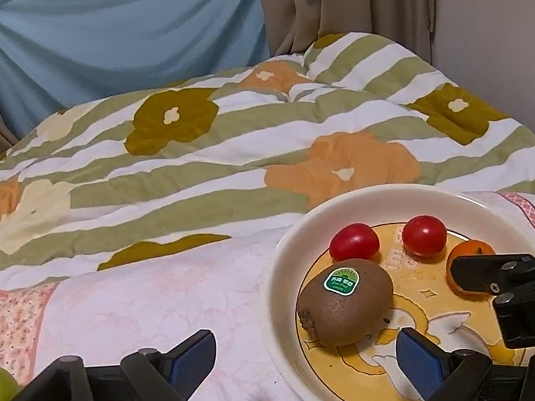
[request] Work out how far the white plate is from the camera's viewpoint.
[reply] About 0.279 meters.
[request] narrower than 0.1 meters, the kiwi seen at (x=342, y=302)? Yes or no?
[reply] Yes.
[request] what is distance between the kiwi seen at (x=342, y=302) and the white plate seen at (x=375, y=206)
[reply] About 0.107 meters.
